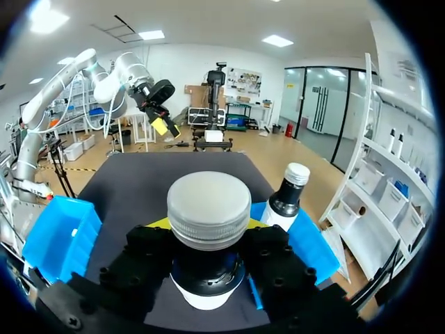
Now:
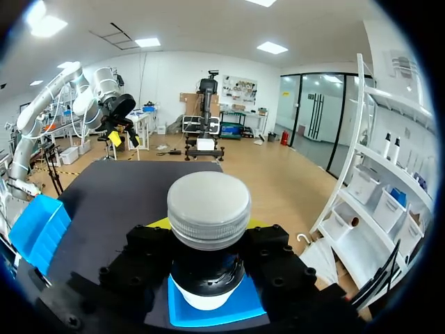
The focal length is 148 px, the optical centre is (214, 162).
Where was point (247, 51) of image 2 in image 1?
[251, 44]
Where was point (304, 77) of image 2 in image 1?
[308, 70]
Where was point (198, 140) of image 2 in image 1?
[206, 131]
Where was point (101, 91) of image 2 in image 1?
[132, 76]
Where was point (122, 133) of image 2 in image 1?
[126, 126]
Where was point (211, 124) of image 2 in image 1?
[218, 116]
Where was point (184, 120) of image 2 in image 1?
[190, 112]
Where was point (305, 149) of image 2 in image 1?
[309, 141]
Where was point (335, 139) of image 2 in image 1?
[339, 132]
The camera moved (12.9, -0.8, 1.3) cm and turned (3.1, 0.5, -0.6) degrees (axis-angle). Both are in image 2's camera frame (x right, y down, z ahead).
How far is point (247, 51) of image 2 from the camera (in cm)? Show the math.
Same point in image 1: (251, 44)
Lens distortion: too large to triangulate
Depth by eye ≈ 315.1 cm
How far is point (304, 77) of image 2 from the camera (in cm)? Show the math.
Same point in image 1: (308, 70)
Lens distortion: too large to triangulate
Depth by eye ≈ 303.4 cm
